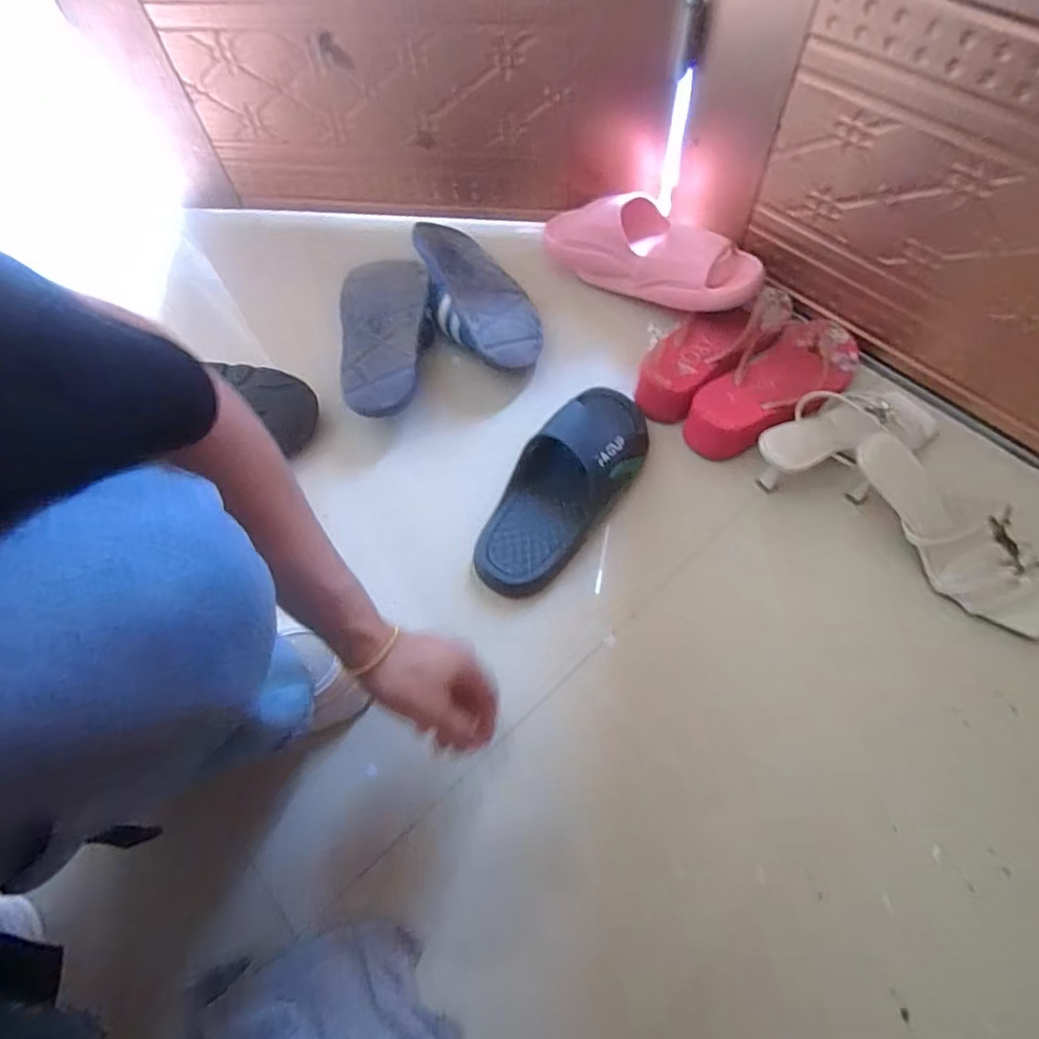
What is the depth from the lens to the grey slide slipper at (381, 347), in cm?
70.8
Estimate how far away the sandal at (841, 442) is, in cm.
60.2
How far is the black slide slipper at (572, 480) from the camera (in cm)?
60.1
